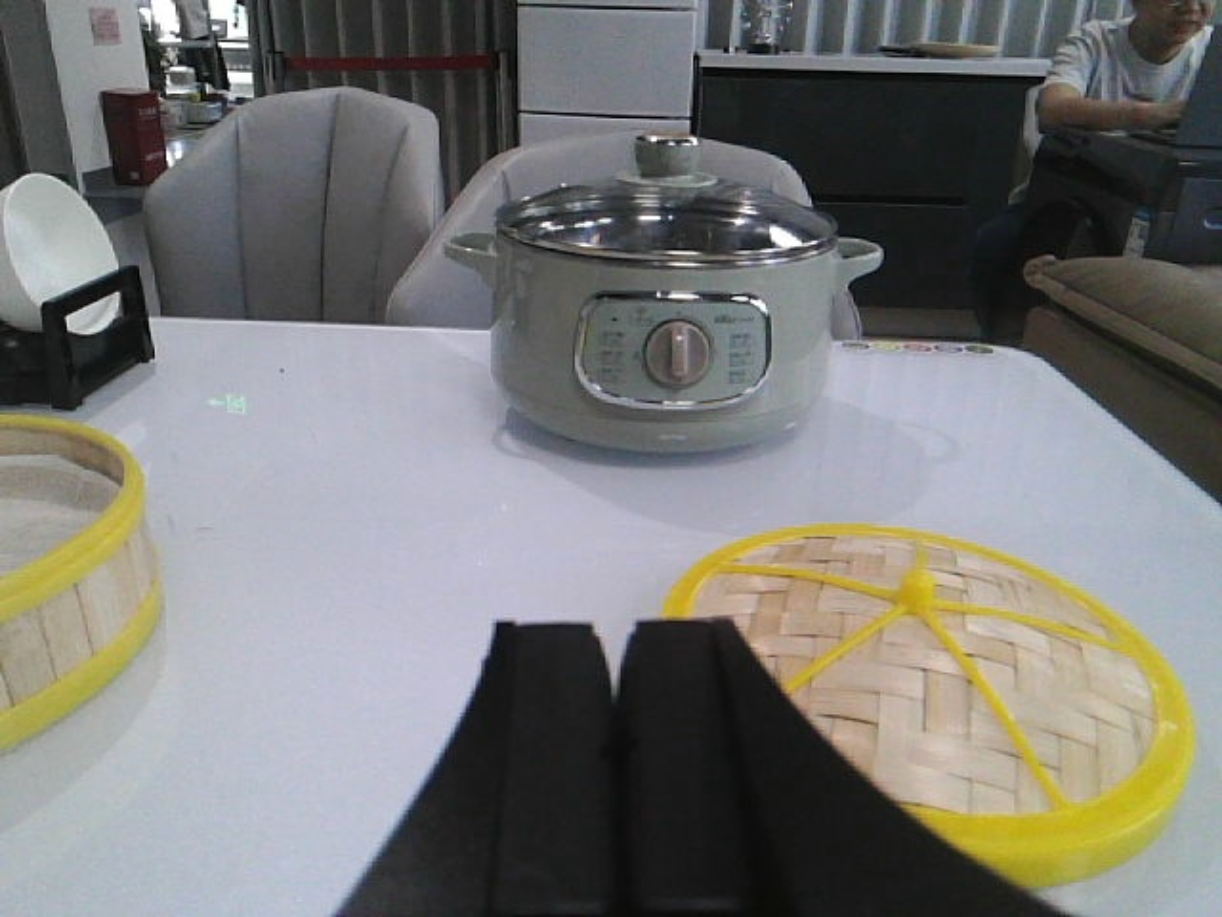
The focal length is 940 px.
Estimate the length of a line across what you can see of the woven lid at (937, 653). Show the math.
Physical size: about 21.5 cm
Opposite edges: (779, 531), (1162, 826)
Size in the image = sqrt((1162 - 779)^2 + (826 - 531)^2) = 483 px
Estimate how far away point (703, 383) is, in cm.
57.6
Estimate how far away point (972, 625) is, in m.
0.40
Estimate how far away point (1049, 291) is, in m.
1.60
